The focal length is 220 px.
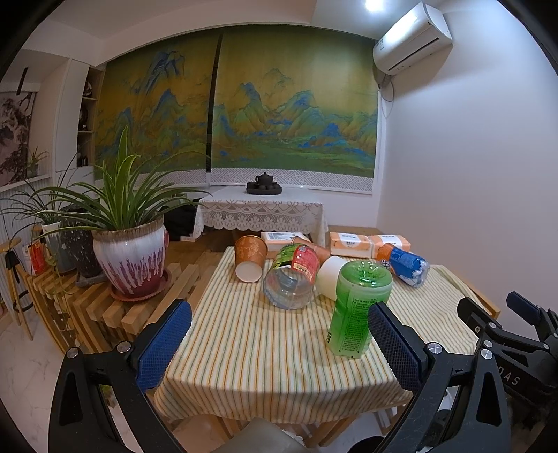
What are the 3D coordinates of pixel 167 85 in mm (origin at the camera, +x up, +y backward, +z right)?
(1435, -1447, -1062)

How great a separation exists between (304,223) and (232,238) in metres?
0.560

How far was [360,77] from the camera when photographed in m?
1.474

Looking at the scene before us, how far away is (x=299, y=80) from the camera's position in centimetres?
150.7

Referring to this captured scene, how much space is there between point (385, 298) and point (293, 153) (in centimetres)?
173.1

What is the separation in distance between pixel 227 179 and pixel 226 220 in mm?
744

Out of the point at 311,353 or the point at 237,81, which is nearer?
the point at 311,353

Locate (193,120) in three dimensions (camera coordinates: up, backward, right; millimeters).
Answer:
(1042, -1597, -769)

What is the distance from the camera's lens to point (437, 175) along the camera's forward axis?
1.039 m

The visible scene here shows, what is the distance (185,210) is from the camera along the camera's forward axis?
4.481ft

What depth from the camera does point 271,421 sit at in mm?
207

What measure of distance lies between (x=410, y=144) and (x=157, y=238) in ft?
5.604

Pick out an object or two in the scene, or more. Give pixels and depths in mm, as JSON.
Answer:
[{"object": "green cup", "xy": [357, 307], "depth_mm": 216}]

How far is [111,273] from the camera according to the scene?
293mm

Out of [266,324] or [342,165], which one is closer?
[266,324]

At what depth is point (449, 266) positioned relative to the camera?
0.946m

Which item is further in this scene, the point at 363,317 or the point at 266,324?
the point at 266,324

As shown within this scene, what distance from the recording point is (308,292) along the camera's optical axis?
1.058ft
